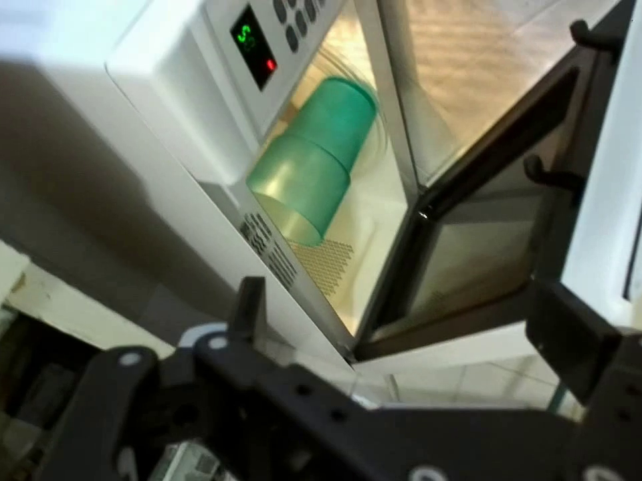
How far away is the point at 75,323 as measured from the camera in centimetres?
26.4

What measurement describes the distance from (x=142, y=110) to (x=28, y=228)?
39.2 centimetres

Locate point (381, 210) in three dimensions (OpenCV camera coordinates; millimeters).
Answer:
(76, -39, 626)

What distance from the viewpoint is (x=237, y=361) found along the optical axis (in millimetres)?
108

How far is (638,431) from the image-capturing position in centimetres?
8.3

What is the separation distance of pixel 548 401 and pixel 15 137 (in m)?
0.513

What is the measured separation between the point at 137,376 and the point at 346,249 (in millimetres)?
537

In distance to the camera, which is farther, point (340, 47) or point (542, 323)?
point (340, 47)

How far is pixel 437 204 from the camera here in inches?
22.99

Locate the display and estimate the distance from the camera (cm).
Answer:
(254, 47), 24.2 cm

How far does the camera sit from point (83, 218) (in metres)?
0.500

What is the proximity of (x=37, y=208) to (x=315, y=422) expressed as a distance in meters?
0.541

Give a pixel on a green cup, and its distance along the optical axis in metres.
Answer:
(313, 161), 0.413 metres

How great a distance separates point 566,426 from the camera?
92 millimetres

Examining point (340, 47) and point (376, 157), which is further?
point (376, 157)

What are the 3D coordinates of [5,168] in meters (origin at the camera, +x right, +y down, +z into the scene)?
(-0.320, -0.074, 0.486)

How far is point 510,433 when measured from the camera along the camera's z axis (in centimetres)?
9.1

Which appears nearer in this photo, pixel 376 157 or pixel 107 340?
pixel 107 340

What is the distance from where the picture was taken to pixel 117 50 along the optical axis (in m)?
0.203
